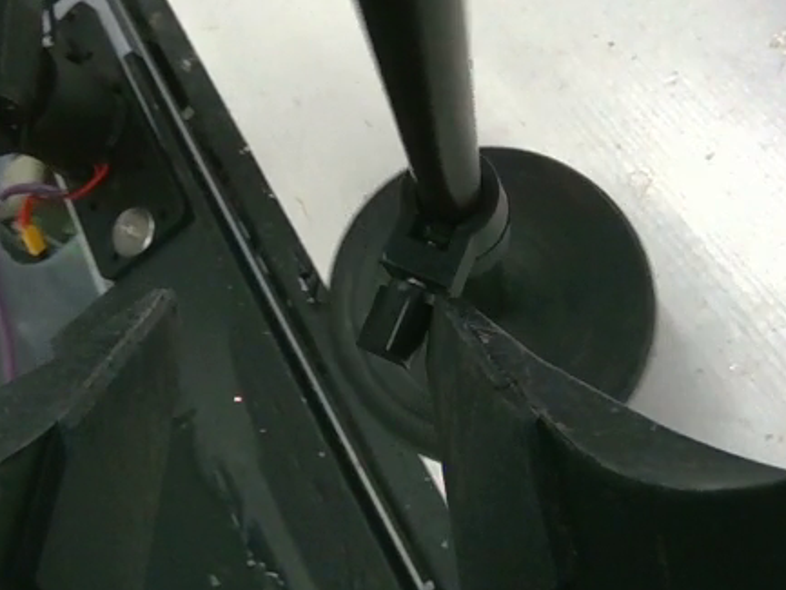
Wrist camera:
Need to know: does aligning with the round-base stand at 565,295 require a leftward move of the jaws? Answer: no
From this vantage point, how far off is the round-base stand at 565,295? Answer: approx. 26.0 cm
